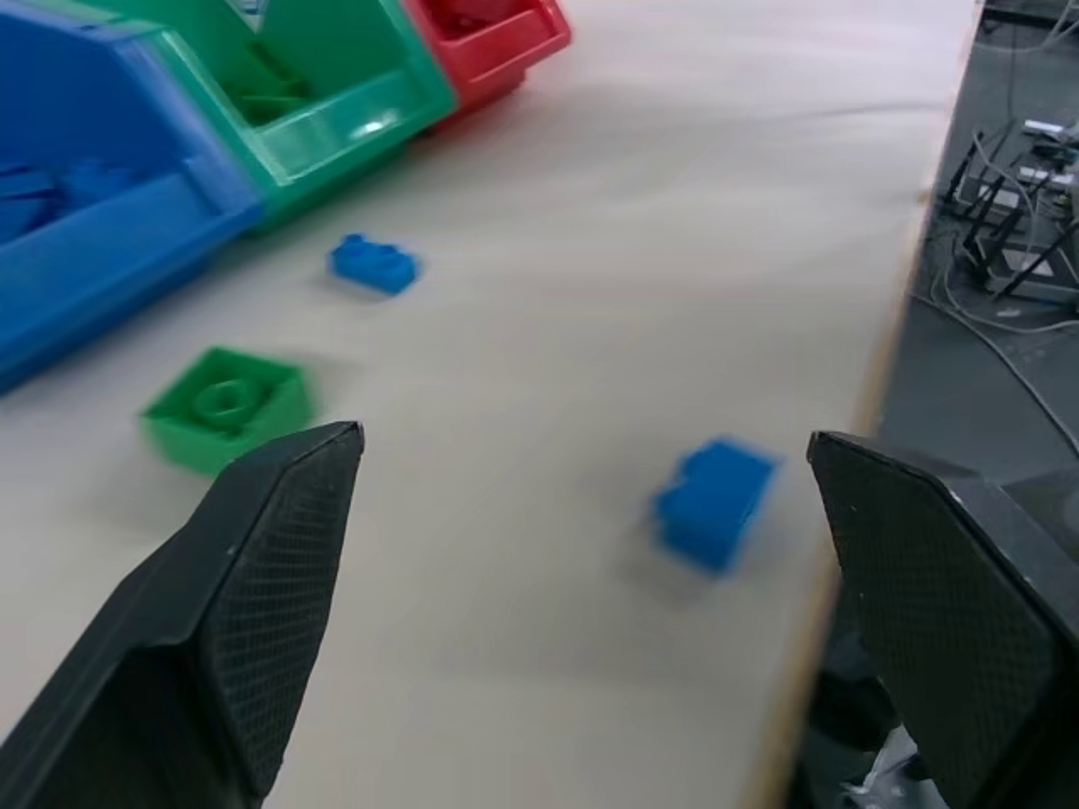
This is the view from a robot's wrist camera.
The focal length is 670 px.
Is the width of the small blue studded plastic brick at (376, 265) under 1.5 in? yes
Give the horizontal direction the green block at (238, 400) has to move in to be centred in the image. right
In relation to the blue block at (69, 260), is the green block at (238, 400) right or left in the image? right
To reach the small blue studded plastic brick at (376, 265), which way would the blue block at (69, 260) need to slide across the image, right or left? right
